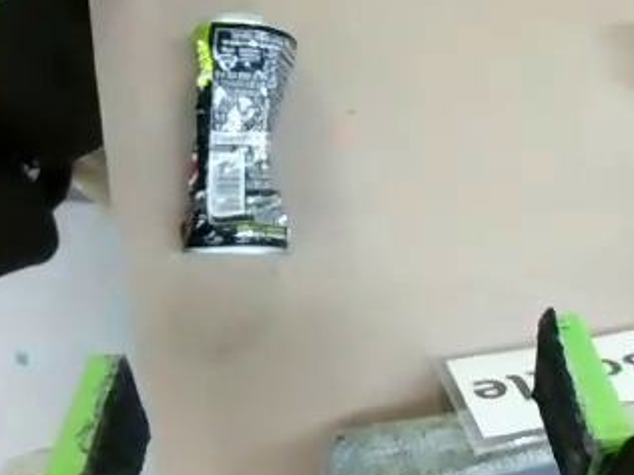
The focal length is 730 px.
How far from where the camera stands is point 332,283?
372mm

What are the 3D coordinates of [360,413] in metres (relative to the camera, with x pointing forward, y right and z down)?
(0.371, 0.023, 0.092)

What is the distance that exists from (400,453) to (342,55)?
0.668 ft

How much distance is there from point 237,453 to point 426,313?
122mm

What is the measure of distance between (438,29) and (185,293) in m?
0.194

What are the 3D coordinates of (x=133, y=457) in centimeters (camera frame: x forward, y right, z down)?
(12.9, -3.4, 4.2)

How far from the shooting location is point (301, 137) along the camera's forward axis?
1.223 ft

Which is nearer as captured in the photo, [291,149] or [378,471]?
[378,471]

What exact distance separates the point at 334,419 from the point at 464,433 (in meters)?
0.075

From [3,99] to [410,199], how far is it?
0.262 metres

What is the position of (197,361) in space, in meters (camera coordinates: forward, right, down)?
(0.368, -0.061, 0.065)

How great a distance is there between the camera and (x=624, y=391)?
31.3cm

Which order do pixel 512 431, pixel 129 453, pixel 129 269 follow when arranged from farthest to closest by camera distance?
pixel 129 269, pixel 512 431, pixel 129 453

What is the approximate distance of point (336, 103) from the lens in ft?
1.227

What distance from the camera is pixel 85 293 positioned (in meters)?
1.193

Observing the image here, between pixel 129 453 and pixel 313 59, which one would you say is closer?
pixel 129 453

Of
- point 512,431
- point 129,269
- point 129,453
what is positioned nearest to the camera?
point 129,453

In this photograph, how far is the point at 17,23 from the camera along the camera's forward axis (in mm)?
383

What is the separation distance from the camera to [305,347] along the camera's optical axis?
37.1 cm

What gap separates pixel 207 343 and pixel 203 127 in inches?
4.44

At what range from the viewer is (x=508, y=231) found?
14.85 inches

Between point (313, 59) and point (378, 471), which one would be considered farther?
point (313, 59)

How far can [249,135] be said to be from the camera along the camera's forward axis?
0.328 metres
